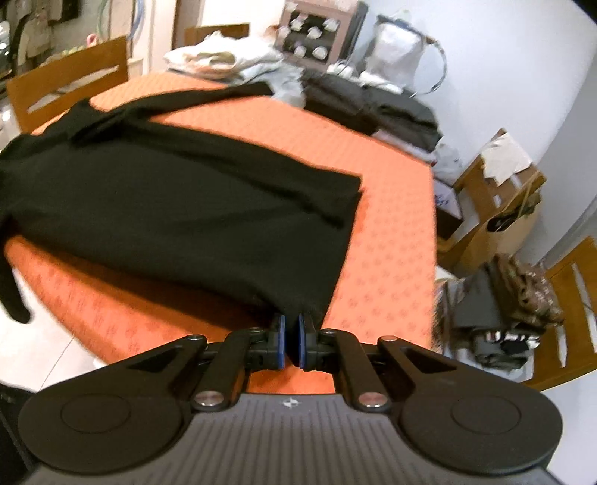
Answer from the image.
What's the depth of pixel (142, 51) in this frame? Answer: About 2.061 metres.
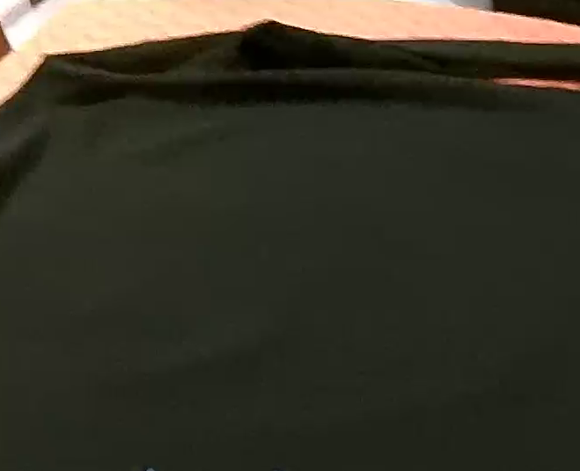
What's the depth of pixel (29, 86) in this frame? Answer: About 0.548 metres.
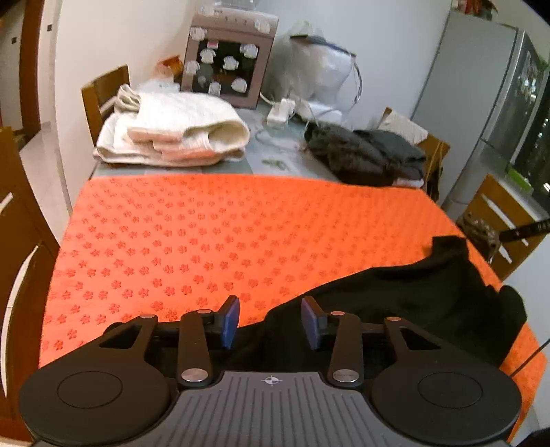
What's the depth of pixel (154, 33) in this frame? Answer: About 0.660 metres.
